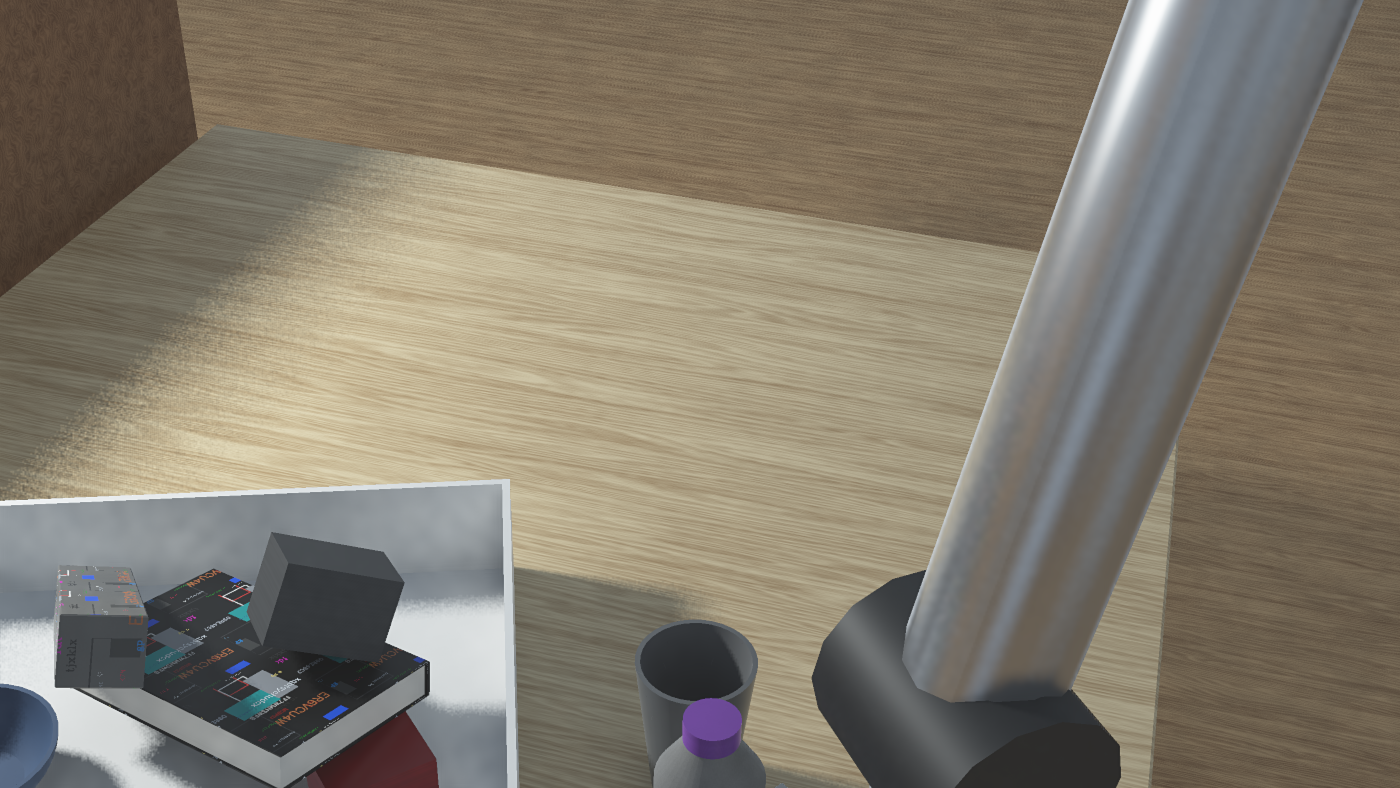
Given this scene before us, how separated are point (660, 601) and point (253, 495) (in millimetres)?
275

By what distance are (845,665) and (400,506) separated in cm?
42.3

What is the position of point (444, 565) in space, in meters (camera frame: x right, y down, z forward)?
(-0.173, 0.116, 1.132)

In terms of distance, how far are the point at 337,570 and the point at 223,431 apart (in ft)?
1.17

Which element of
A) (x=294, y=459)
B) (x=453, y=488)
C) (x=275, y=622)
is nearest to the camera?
(x=275, y=622)

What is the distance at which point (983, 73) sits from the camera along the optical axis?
3.44 m

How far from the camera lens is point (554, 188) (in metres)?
1.61

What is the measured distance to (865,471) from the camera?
124.7 cm

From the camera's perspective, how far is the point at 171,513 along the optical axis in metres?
1.08

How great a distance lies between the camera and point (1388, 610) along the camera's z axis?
2.08m

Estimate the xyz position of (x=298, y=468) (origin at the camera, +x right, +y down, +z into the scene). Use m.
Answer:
(-0.296, 0.055, 1.231)

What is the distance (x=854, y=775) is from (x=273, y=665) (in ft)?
1.14

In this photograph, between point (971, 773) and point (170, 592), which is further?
point (170, 592)

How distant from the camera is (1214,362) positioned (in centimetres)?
254.1

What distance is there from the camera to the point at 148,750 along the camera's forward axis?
992 millimetres

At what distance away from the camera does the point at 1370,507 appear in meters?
2.25

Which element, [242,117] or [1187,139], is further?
[242,117]
